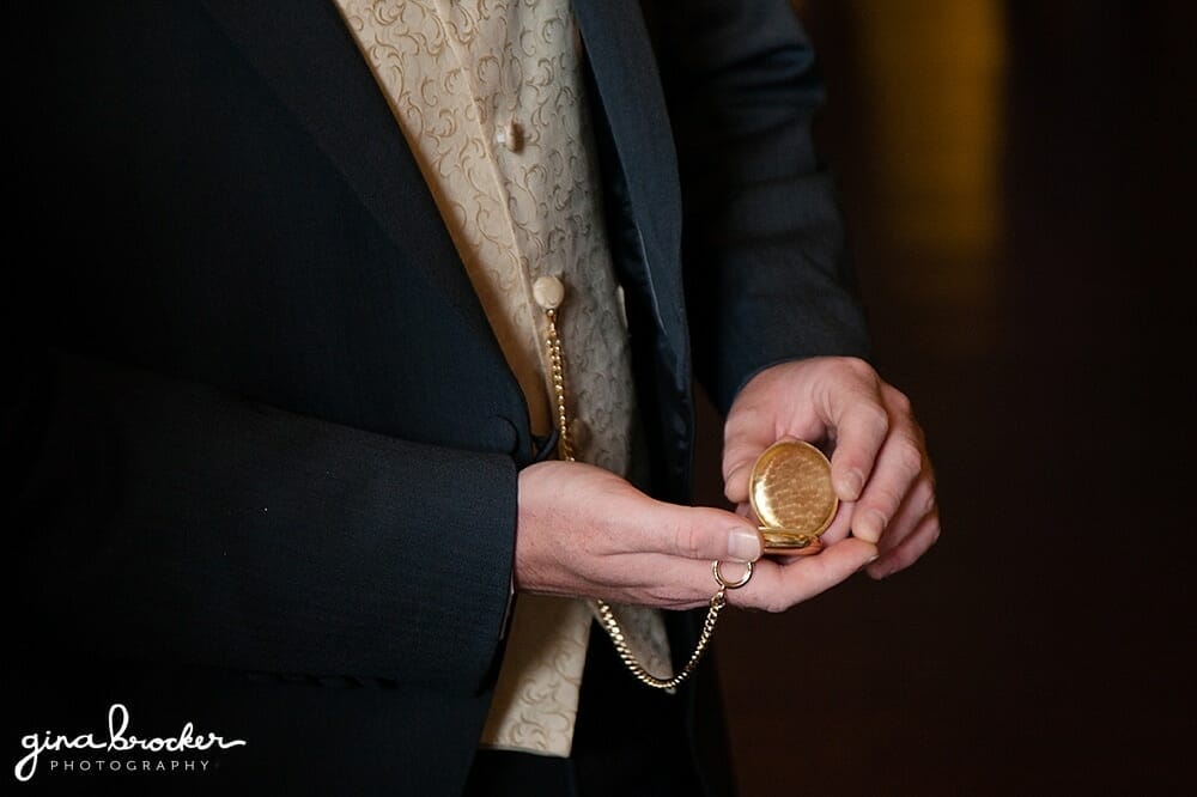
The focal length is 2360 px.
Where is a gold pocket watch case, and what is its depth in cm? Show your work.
Location: (793, 498)
Edges: (789, 440), (795, 554)
Apparent size = sqrt((795 - 789)**2 + (554 - 440)**2) = 114 px
Physical size ~ 5.6 cm
Distance = focal length * physical size / apparent size = 2360 * 5.6 / 114 = 115.9 cm
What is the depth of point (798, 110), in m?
1.37
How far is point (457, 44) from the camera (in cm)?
114.2
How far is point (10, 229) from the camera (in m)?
1.06
